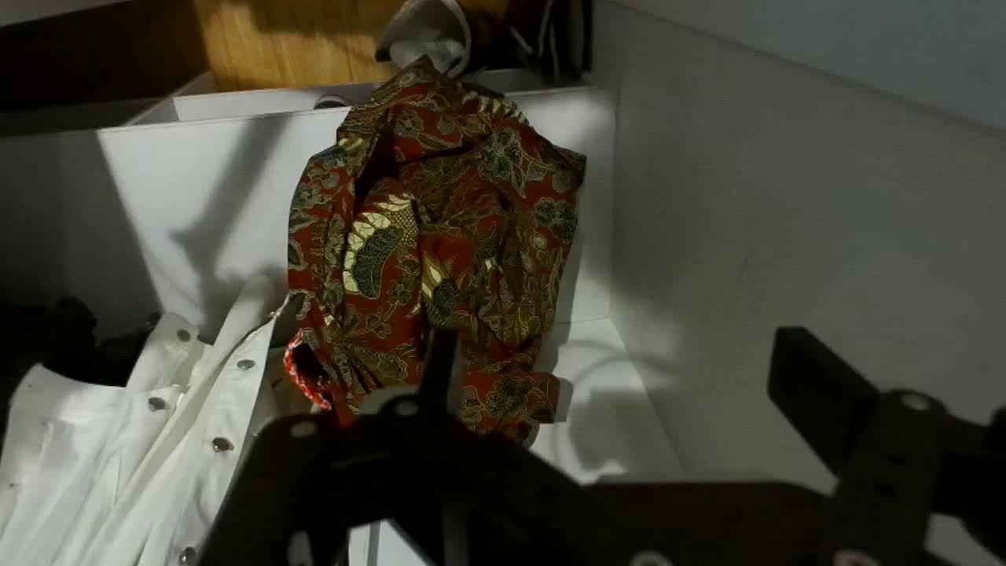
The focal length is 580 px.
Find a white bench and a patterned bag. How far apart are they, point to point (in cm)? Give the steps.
White bench: pixel (213, 188), depth: about 80.2 cm
Patterned bag: pixel (471, 259), depth: about 64.8 cm
Difference across the image: about 38.4 cm
Depth difference = 80.2 - 64.8 = 15.4 cm
Straight-line distance = sqrt(difference across the image^2 + depth difference^2) = sqrt(38.4^2 + 15.4^2) = 41.4 cm
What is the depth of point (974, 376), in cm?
30.6
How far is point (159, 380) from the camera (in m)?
0.653
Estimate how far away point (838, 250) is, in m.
0.400
